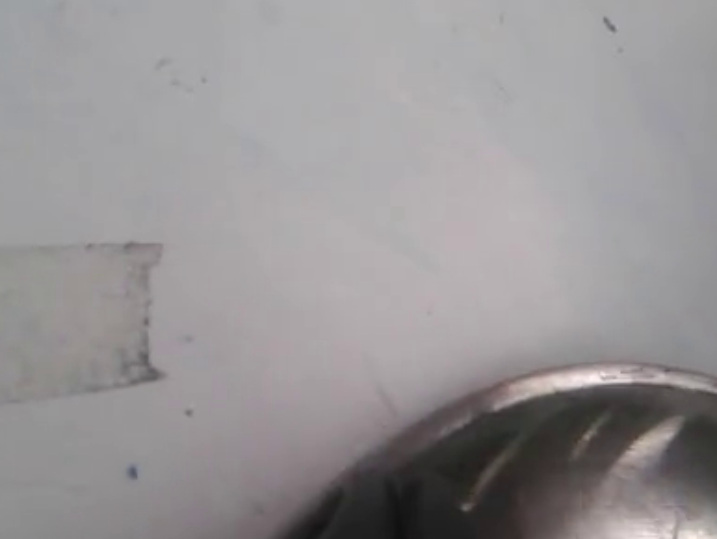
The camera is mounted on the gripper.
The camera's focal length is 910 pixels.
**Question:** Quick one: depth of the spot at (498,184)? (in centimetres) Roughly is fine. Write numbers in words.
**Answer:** eighteen centimetres

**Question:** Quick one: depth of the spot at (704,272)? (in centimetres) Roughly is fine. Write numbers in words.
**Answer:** twenty-one centimetres

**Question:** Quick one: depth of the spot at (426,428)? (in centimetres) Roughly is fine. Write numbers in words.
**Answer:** fifteen centimetres

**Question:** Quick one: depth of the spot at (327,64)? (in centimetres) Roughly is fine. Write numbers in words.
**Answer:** sixteen centimetres

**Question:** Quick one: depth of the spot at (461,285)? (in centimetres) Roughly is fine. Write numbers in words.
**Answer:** sixteen centimetres

